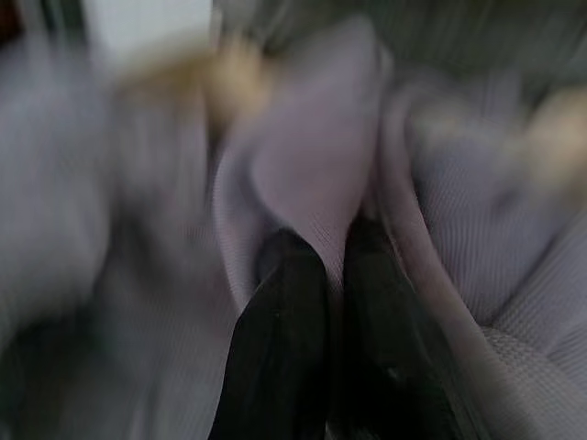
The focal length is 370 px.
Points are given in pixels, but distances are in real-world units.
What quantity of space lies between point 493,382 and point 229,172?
0.234 ft

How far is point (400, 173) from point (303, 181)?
28 mm

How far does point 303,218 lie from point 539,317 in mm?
56

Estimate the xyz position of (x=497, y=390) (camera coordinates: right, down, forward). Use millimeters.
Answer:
(37, 31, 66)

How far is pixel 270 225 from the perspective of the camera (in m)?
0.081

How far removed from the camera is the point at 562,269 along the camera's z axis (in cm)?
8.1

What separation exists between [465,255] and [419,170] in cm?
2.5

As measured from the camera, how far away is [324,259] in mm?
70

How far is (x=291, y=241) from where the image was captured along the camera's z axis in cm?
7.3

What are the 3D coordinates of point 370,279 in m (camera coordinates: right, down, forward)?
(0.014, 0.011, 0.067)

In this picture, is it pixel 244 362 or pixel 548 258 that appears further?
pixel 548 258

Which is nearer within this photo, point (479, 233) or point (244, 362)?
point (244, 362)

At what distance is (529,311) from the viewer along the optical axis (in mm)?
80

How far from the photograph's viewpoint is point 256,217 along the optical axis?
85mm

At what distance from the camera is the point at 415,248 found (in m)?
0.084

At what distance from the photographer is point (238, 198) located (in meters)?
0.089

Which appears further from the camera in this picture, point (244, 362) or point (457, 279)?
point (457, 279)

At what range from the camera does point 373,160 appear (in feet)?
0.323

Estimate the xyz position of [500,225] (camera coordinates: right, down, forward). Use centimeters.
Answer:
(4.9, 0.2, 8.8)

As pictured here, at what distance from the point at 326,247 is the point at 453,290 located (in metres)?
0.031
